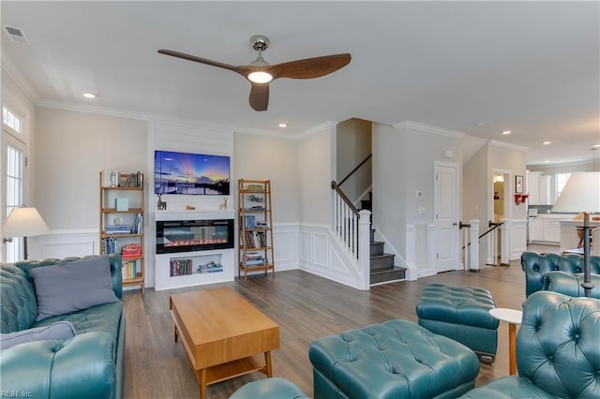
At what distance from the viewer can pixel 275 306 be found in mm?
3959

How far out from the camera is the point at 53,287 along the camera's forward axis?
2.38 meters

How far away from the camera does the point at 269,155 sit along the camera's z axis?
19.8 ft

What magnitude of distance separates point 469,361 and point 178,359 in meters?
2.24

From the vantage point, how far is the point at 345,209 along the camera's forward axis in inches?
207

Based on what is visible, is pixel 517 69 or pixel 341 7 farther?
pixel 517 69

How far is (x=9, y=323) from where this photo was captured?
6.00 feet

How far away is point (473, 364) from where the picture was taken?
1.79 m

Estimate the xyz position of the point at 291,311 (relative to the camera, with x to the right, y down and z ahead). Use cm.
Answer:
(-11, 139, 378)

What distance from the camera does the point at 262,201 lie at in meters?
5.93

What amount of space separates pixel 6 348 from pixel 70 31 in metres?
2.57

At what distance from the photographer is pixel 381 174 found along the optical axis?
5.89 meters

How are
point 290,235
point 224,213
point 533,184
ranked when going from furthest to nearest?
point 533,184 > point 290,235 > point 224,213

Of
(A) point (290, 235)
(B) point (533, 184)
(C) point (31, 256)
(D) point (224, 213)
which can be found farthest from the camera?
(B) point (533, 184)

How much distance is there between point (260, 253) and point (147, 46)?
401 cm

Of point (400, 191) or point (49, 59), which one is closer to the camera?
point (49, 59)

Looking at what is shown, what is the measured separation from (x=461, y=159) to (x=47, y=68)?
6.78m

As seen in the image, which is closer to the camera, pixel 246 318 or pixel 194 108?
pixel 246 318

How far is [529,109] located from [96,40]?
5575mm

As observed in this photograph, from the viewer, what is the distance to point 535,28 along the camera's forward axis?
250cm

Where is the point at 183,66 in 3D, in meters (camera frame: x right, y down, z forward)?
(-1.21, -1.38, 3.17)

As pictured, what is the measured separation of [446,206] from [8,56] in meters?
6.65

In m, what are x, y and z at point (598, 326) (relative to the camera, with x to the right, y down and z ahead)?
(1.37, 0.58, 1.40)
